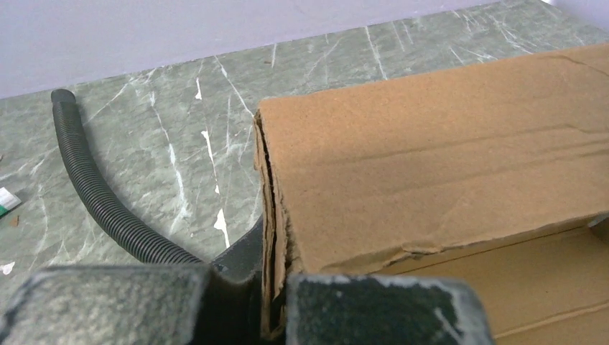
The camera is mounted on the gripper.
If a rail moved the gripper sideways until it reached the black ribbed plastic hose at pixel (153, 249), would it carry the gripper left or right in the camera image?
Left.
Starting from the centre of the picture, which direction leads toward the box at pixel (434, 172), right or left?
Right.
